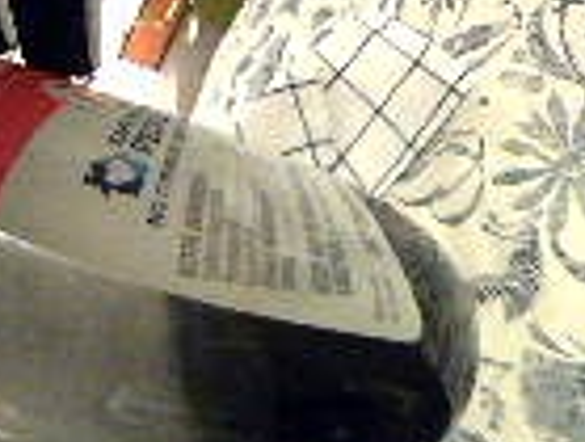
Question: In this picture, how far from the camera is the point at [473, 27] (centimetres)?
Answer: ~22.1 cm.

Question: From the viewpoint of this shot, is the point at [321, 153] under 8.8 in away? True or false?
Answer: False.

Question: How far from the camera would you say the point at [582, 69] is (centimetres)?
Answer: ~14.4 cm.

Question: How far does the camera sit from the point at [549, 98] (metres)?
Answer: ~0.163 m.

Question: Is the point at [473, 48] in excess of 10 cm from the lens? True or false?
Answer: True.

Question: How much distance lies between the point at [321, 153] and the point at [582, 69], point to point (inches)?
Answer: ~9.2 in.

